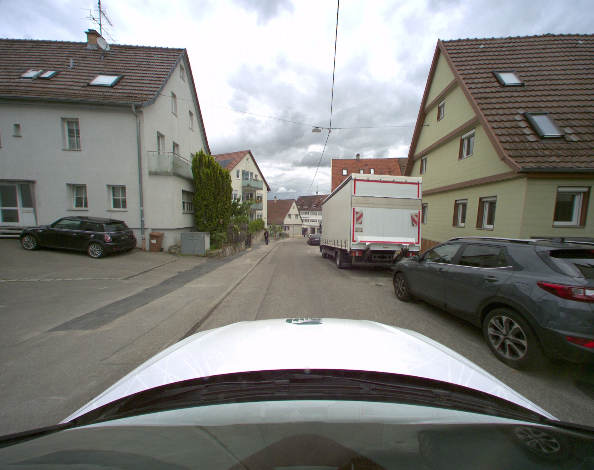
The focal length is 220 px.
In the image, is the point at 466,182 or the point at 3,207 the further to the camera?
the point at 3,207

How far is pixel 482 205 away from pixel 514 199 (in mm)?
1511

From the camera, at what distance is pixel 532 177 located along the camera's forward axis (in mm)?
6332

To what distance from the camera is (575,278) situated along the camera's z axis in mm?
2245

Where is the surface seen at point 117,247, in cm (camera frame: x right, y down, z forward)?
(-738, 53, 892)

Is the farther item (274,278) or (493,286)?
(274,278)

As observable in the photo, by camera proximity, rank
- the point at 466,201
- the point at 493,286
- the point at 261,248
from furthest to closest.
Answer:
the point at 261,248 > the point at 466,201 > the point at 493,286

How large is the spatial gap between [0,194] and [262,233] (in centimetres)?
2183

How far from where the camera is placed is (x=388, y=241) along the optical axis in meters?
7.68

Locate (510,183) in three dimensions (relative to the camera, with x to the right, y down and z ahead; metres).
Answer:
(6.62, -1.55, 7.05)

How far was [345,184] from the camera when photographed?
8.39 meters

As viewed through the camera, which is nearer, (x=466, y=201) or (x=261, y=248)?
(x=466, y=201)

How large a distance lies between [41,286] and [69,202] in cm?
687

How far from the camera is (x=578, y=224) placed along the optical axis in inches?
260

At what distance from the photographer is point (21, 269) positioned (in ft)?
22.2

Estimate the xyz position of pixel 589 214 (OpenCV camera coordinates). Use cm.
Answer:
(837, -56, 645)

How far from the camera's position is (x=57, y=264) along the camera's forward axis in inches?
291

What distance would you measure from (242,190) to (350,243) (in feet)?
78.9

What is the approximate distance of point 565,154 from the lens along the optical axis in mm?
6566

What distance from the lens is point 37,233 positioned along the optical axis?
8.50 meters

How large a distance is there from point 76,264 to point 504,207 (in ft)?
47.4

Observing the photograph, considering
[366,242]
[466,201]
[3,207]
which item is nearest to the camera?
[366,242]

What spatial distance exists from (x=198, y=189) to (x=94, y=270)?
251 inches
